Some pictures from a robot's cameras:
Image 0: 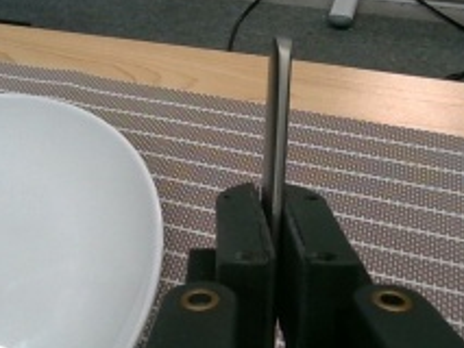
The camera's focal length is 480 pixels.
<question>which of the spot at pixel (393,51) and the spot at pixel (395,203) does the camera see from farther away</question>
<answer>The spot at pixel (393,51).</answer>
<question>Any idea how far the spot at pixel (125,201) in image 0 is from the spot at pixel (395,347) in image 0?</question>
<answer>6.2 inches.</answer>
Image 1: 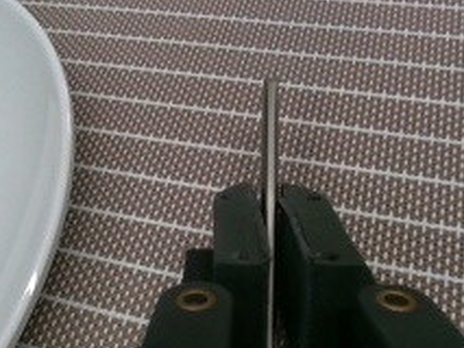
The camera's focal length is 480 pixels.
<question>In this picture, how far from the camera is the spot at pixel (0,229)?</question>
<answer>4.7 inches.</answer>
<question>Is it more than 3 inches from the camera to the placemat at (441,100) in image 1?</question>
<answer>Yes.</answer>
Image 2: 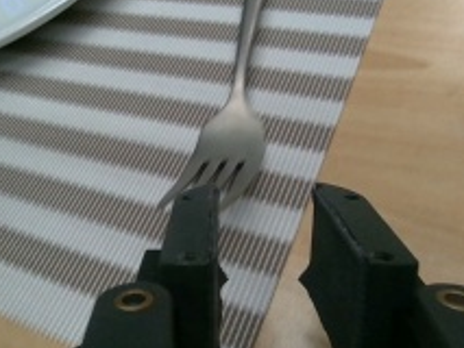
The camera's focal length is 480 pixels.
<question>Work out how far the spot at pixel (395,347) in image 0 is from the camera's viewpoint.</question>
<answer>2.4 inches.</answer>
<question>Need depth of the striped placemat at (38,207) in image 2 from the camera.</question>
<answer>6.4 inches.</answer>
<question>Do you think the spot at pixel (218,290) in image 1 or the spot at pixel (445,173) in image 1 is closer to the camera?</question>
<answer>The spot at pixel (218,290) in image 1.</answer>
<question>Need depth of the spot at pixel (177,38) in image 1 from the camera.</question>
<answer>6.3 inches.</answer>
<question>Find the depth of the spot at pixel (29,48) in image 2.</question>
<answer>8.7 inches.</answer>
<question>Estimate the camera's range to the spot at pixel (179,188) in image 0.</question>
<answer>8.8 inches.</answer>
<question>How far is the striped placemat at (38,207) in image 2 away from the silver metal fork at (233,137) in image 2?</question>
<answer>2.8 inches.</answer>
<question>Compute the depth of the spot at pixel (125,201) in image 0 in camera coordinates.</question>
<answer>8.0 inches.</answer>
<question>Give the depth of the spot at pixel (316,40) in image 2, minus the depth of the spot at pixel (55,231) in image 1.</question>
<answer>3.1 inches.</answer>
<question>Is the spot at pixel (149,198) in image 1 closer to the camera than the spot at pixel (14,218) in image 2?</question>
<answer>Yes.</answer>
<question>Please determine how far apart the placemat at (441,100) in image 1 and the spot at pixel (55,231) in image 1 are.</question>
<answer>4.2 inches.</answer>
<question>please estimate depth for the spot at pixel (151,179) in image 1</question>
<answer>5.2 inches.</answer>
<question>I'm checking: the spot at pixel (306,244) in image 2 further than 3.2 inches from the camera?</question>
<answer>Yes.</answer>
